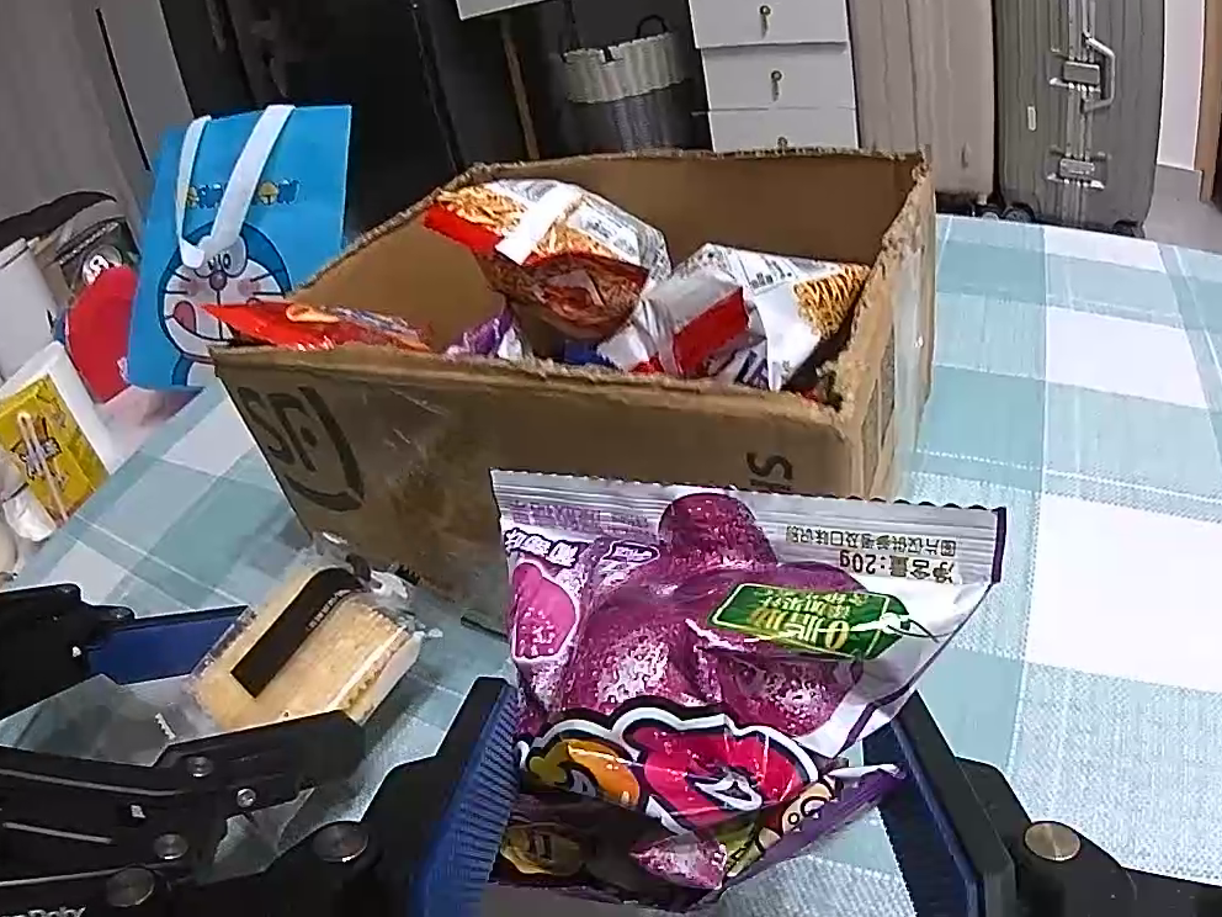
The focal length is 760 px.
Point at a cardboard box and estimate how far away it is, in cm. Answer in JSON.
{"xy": [381, 444], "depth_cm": 19.4}
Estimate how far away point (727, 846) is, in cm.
10.0
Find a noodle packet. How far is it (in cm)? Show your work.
Location: (702, 645)
Opposite edges: (719, 889), (749, 493)
Apparent size = sqrt((749 - 719)^2 + (889 - 493)^2) = 397 px
Physical size ≈ 5.8 cm
Distance = focal length * physical size / apparent size = 760 * 5.8 / 397 = 11.1 cm
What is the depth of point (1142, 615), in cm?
20.7
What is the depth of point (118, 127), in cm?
222.5
